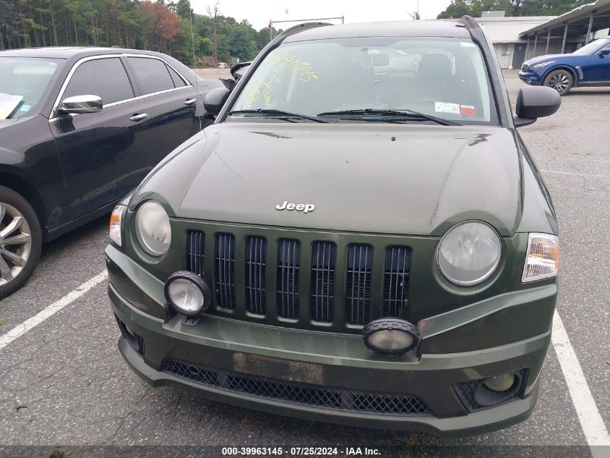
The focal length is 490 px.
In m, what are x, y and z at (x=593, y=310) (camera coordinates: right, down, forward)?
(2.00, 0.56, 3.38)

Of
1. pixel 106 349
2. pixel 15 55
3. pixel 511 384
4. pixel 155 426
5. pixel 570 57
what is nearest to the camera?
pixel 511 384

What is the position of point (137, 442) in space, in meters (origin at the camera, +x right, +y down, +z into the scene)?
(-0.77, 0.98, 2.23)

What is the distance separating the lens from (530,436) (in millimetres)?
2257

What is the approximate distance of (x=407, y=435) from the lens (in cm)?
224

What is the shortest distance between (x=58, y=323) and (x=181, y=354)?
170 centimetres

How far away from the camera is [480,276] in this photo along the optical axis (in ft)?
6.09

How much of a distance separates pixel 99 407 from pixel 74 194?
2.29 m

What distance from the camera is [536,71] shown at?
600 inches

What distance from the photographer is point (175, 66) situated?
6155 mm

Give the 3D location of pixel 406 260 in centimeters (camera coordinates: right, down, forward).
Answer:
(39, 12, 185)

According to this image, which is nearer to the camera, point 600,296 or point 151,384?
point 151,384

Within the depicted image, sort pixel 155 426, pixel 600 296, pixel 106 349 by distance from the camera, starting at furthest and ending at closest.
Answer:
pixel 600 296 > pixel 106 349 > pixel 155 426

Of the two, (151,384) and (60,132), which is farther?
(60,132)

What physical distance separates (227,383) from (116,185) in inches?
125

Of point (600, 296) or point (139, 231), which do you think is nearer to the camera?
point (139, 231)

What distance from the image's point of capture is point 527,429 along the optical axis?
2304mm

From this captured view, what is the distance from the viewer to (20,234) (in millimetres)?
3690

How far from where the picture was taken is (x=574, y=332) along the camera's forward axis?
313 centimetres

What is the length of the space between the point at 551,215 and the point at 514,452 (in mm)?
1055

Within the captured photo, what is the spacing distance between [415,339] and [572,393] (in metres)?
1.34

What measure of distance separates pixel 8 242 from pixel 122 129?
5.37 feet

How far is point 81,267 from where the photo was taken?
13.6 feet
